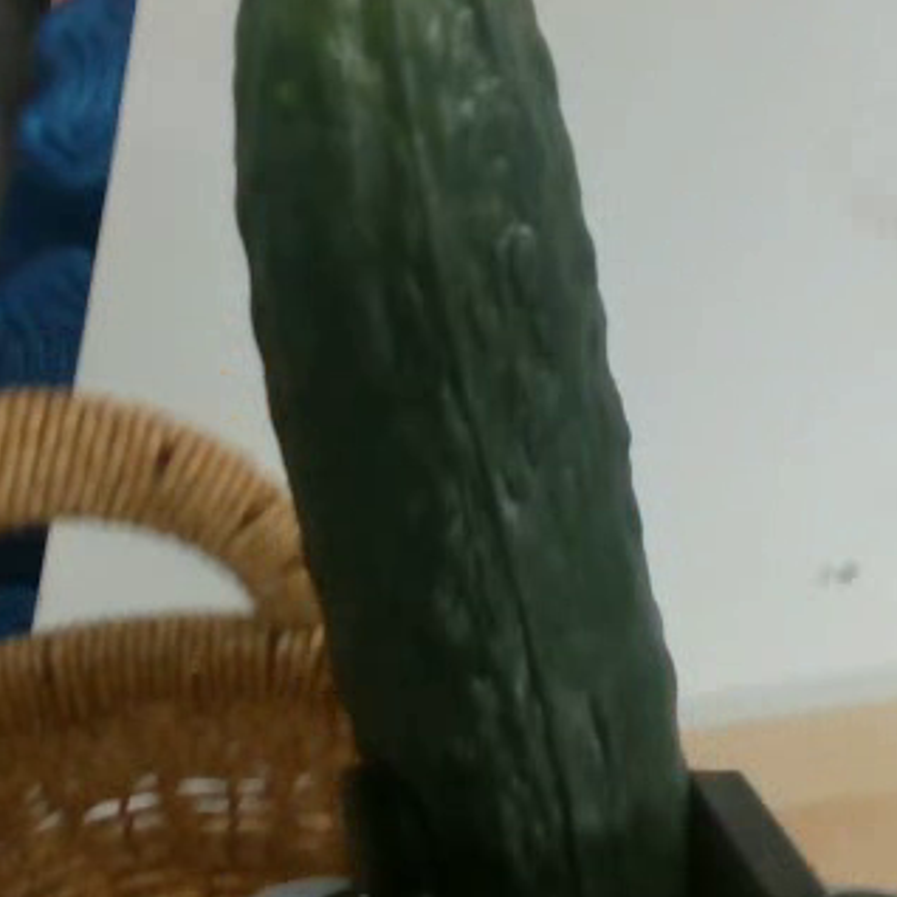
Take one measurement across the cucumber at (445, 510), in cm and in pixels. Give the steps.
Real span: about 3.0 cm
Endpoints: (306, 537), (630, 475)
Span in the image = sqrt((630 - 306)^2 + (537 - 475)^2) = 330 px
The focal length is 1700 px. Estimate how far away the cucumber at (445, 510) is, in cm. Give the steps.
Depth = focal length * real span / span in the image = 1700 * 3.0 / 330 = 15.5 cm
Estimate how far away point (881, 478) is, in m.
0.40
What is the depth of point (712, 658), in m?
0.39
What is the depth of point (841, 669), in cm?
37.7
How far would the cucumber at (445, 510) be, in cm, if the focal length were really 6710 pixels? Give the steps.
Depth = focal length * real span / span in the image = 6710 * 3.0 / 330 = 61.0 cm
